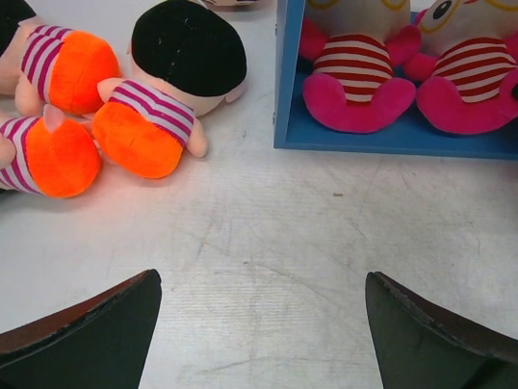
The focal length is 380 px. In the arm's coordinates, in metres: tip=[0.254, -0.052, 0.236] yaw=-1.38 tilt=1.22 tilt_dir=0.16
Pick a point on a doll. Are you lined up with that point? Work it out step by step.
Doll: at (32, 60)
Going straight down, the gripper lands at: (258, 331)
Offset right in the picture: about -0.227 m
Offset up in the picture: about 0.245 m
Picture right, in the arm's axes = (cos(yaw), sin(yaw)) = (cos(-1.38), sin(-1.38)) = (0.190, -0.982)
Picture up, in the arm's axes = (-sin(yaw), cos(yaw)) = (0.982, 0.190)
Move = offset right * picture right + offset up * picture up = -0.227 * (0.190, -0.982) + 0.245 * (0.982, 0.190) = (0.197, 0.269) m
New position = tip + move = (0.254, -0.052) + (0.197, 0.269) = (0.451, 0.217) m
Distance to move = sqrt(0.197^2 + 0.269^2) = 0.333 m
Lined up (within 0.02 m)? 0.333 >= 0.02, so no
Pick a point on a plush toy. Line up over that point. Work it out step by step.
Plush toy: at (354, 40)
Going straight down, the gripper lands at: (258, 331)
Offset right in the picture: about 0.086 m
Offset up in the picture: about 0.270 m
Picture right, in the arm's axes = (cos(yaw), sin(yaw)) = (cos(-1.38), sin(-1.38)) = (0.190, -0.982)
Picture up, in the arm's axes = (-sin(yaw), cos(yaw)) = (0.982, 0.190)
Move = offset right * picture right + offset up * picture up = 0.086 * (0.190, -0.982) + 0.270 * (0.982, 0.190) = (0.281, -0.033) m
New position = tip + move = (0.254, -0.052) + (0.281, -0.033) = (0.535, -0.085) m
Distance to move = sqrt(0.281^2 + (-0.033)^2) = 0.283 m
Lined up to begin with (within 0.02 m)? 0.283 >= 0.02, so no
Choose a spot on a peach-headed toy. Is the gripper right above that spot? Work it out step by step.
Peach-headed toy: at (468, 71)
Going straight down, the gripper lands at: (258, 331)
Offset right in the picture: about 0.201 m
Offset up in the picture: about 0.245 m
Picture right, in the arm's axes = (cos(yaw), sin(yaw)) = (cos(-1.38), sin(-1.38)) = (0.190, -0.982)
Picture up, in the arm's axes = (-sin(yaw), cos(yaw)) = (0.982, 0.190)
Move = offset right * picture right + offset up * picture up = 0.201 * (0.190, -0.982) + 0.245 * (0.982, 0.190) = (0.279, -0.151) m
New position = tip + move = (0.254, -0.052) + (0.279, -0.151) = (0.533, -0.203) m
Distance to move = sqrt(0.279^2 + (-0.151)^2) = 0.317 m
Lined up (within 0.02 m)? 0.317 >= 0.02, so no
